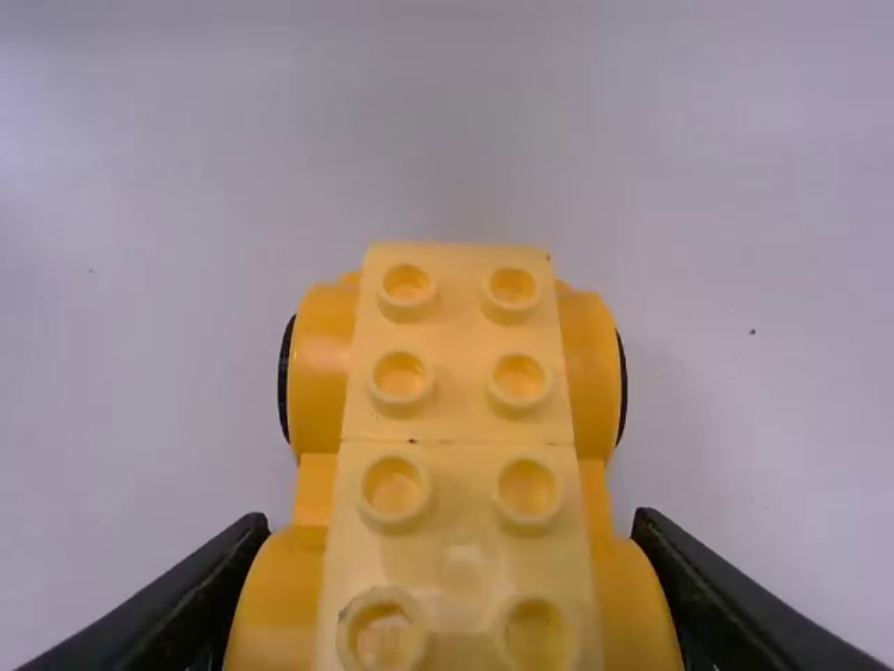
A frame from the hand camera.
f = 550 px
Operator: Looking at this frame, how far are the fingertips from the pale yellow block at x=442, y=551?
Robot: 3.3 cm.
